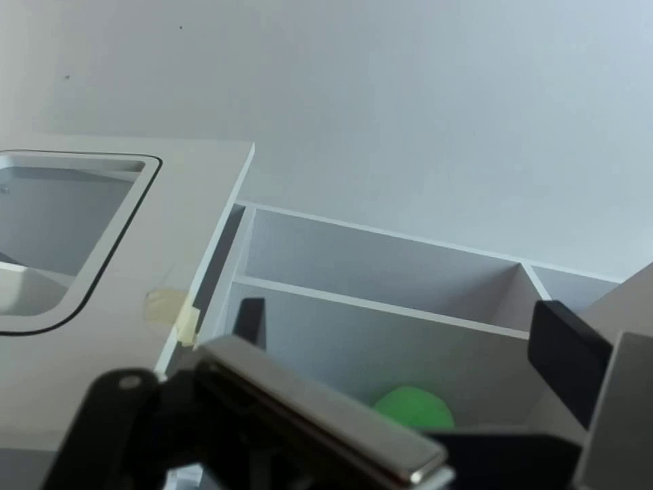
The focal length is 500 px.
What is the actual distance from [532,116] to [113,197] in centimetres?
36.3

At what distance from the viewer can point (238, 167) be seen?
354 millimetres

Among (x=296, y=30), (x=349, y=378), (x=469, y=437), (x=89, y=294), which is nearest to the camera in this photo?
(x=469, y=437)

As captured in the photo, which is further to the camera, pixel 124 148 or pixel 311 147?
pixel 311 147

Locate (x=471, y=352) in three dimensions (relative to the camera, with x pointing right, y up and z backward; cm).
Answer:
(9.7, -7.2, -34.0)

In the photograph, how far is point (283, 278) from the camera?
451mm

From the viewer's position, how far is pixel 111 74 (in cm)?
44.3

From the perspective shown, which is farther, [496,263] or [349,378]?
[496,263]

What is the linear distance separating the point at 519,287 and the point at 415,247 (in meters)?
0.095

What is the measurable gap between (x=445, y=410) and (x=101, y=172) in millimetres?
299

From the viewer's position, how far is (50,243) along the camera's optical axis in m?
0.426

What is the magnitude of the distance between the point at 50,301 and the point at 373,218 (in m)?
0.302

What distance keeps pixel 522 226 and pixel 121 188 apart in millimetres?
373

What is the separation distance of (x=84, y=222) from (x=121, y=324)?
24.0 centimetres

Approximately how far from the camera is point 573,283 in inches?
17.73

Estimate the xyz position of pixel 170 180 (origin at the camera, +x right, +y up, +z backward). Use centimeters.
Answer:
(-10.2, 4.2, -32.3)

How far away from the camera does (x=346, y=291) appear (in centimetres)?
45.5

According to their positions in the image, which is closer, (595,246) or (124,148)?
(124,148)

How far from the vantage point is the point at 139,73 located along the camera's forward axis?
44.1 cm

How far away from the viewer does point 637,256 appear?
0.516 metres

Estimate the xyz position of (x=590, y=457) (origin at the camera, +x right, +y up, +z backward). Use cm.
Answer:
(4.2, -3.4, -8.1)

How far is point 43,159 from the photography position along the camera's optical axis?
14.13 inches

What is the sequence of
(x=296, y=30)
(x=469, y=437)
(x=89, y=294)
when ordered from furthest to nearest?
(x=296, y=30), (x=89, y=294), (x=469, y=437)
